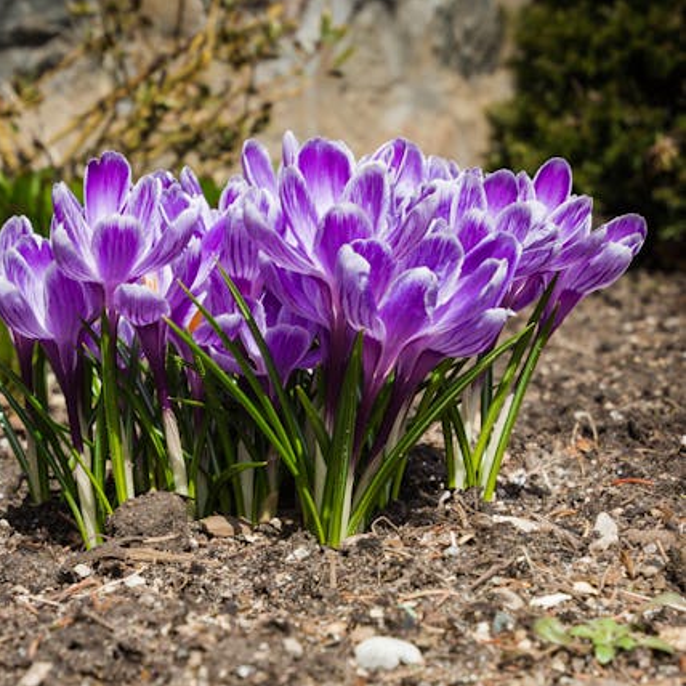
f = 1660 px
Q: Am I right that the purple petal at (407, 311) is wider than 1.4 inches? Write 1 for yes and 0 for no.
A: 0
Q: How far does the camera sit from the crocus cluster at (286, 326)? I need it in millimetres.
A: 569 millimetres.
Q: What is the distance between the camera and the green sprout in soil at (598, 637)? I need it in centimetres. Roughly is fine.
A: 55 centimetres.
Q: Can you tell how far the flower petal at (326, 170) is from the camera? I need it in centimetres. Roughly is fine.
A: 54 centimetres.
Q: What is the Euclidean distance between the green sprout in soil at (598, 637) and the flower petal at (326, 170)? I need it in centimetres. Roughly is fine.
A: 18 centimetres.
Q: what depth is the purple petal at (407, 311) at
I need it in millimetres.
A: 537 millimetres.
